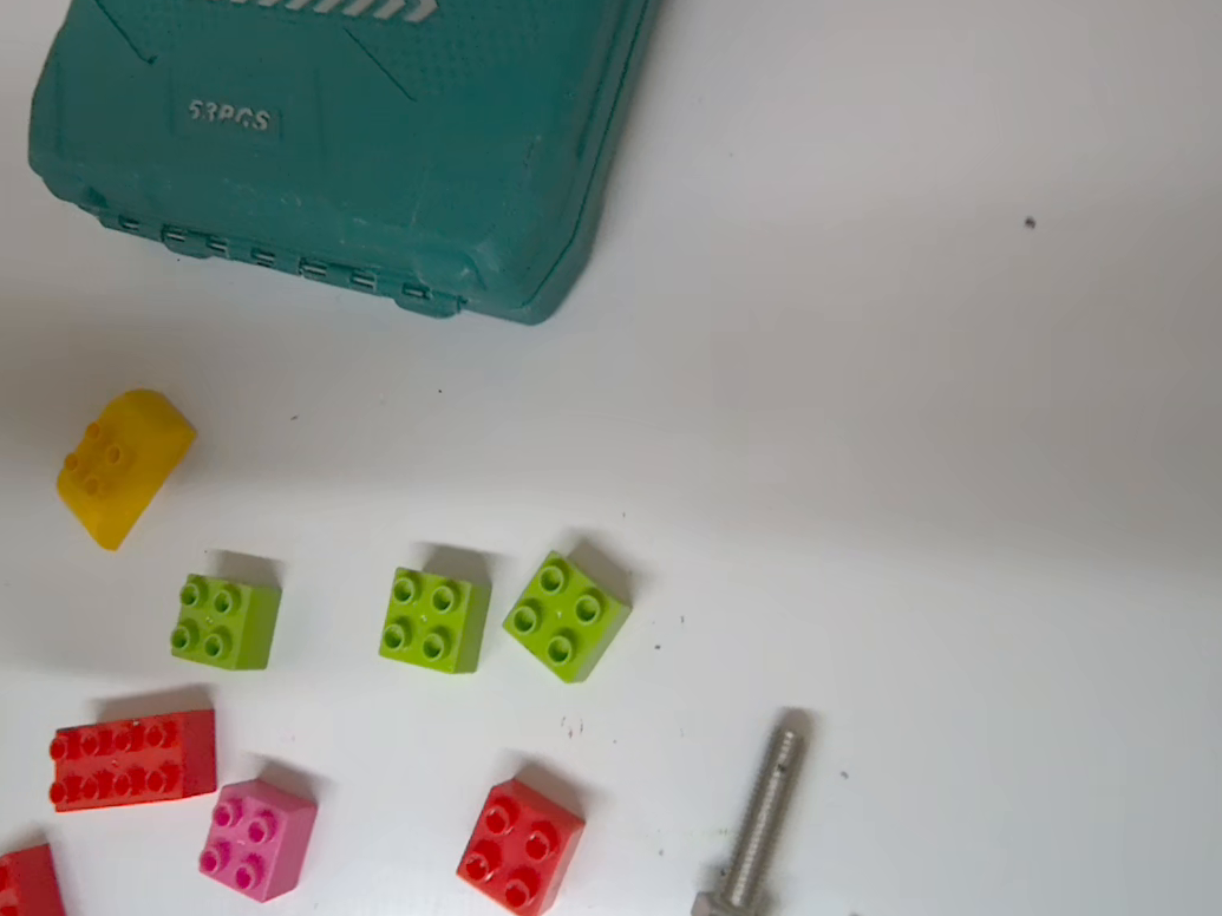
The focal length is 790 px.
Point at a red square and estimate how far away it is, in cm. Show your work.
Position in the image: (518, 851)
Endpoints: (473, 829), (565, 871)
Span in pixels = √((565 - 473)² + (871 - 829)²) = 101 px
Physical span ≈ 3.4 cm
Depth = focal length × physical span / span in pixels = 790 × 3.4 / 101 = 26.6 cm
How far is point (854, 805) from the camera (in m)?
0.260
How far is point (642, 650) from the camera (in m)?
0.286
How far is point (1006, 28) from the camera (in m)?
0.283
